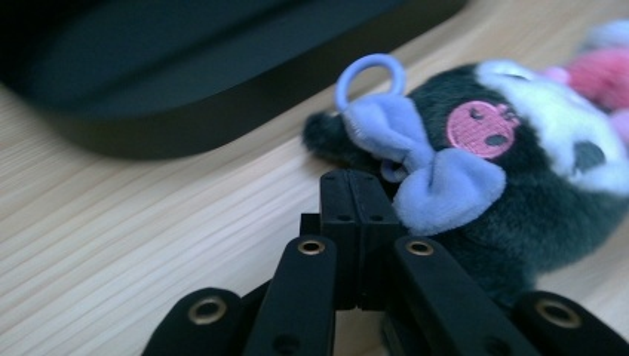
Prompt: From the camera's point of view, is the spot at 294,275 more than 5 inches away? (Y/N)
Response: N

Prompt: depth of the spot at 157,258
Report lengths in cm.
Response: 12.1 centimetres

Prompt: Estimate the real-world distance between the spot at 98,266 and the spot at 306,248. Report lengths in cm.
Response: 9.4 centimetres

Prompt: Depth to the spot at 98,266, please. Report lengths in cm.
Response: 11.9 centimetres

